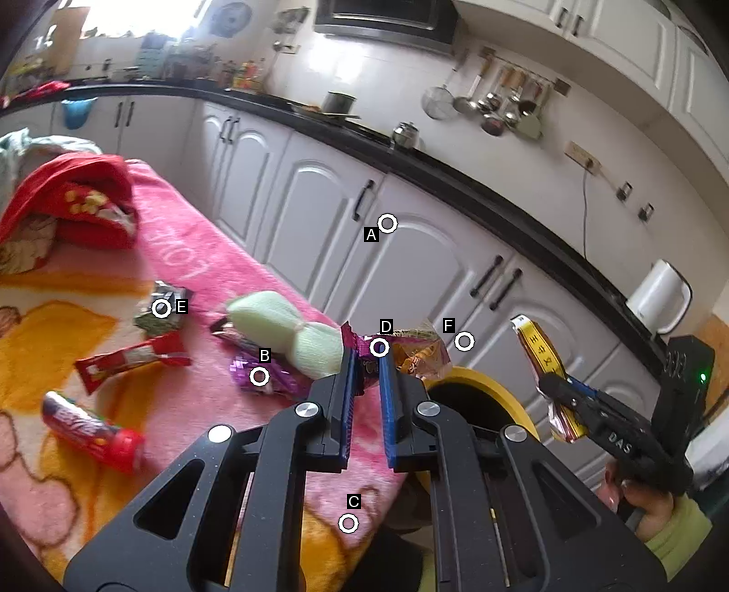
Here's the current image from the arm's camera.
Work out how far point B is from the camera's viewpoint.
22.4 centimeters.
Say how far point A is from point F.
39.2 centimeters.
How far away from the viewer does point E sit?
21.9 centimeters.
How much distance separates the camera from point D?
12.2 centimeters.
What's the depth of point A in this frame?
76.3 centimeters.
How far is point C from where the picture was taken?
16.1 centimeters.
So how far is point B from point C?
14.5 centimeters.
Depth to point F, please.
73.9 centimeters.
